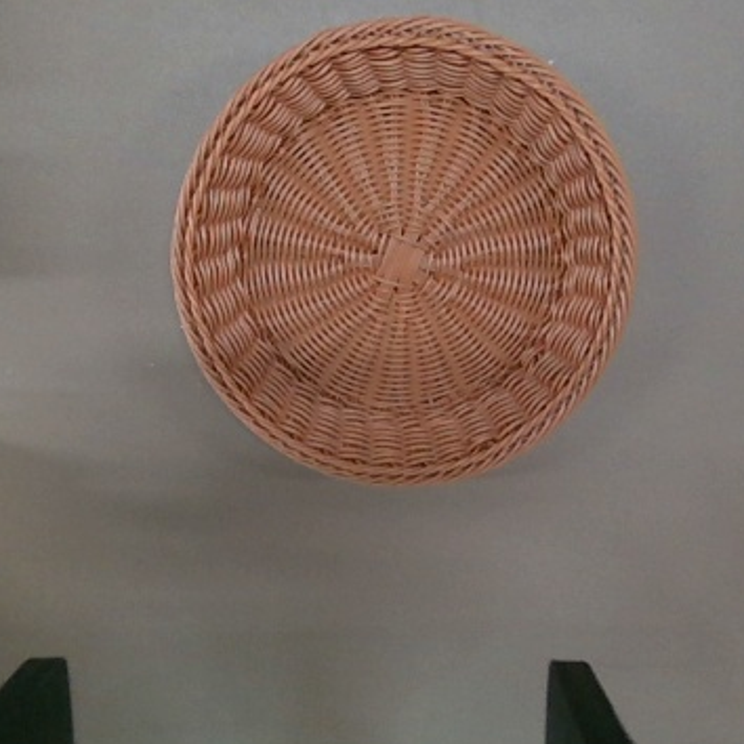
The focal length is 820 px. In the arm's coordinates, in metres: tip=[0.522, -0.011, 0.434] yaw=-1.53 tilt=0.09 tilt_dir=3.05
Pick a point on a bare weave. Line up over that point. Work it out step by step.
Bare weave: pixel (406, 246)
Spot straight below the gripper: (361, 335)
Error right in the image ≈ 0.033 m
Error up in the image ≈ 0.061 m
Image right, in the arm's axes = (cos(yaw), sin(yaw)) = (cos(-1.53), sin(-1.53)) = (0.041, -0.999)
Image up, in the arm's axes = (-sin(yaw), cos(yaw)) = (0.999, 0.041)
Move = error right * image right + error up * image up = 0.033 * (0.041, -0.999) + 0.061 * (0.999, 0.041) = (0.062, -0.030) m
Target = tip + move = (0.522, -0.011) + (0.062, -0.030) = (0.584, -0.041) m
Distance to move = sqrt(0.062^2 + (-0.030)^2) = 0.069 m
Lined up already (within 0.02 m)? 0.069 >= 0.02, so no
